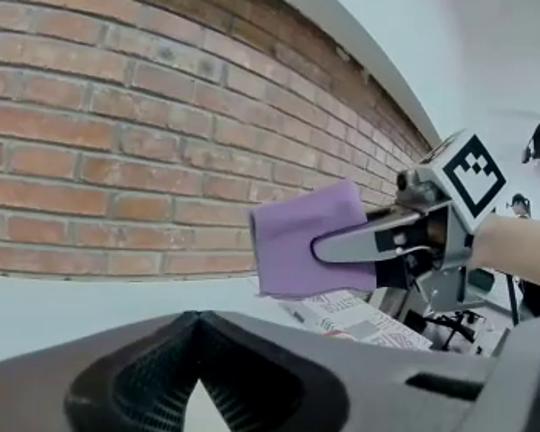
- which farther the spot at pixel [30, 148] vs the spot at pixel [255, 30]: the spot at pixel [255, 30]
- nearer the camera, the spot at pixel [88, 145] or the cloth at [307, 239]: the cloth at [307, 239]
- the spot at pixel [202, 327] distance from viewpoint: 10.2 centimetres
- nearer of the spot at pixel [297, 250] and the spot at pixel [59, 233]: the spot at pixel [297, 250]
- the spot at pixel [337, 227] distance from lens: 24.2 centimetres
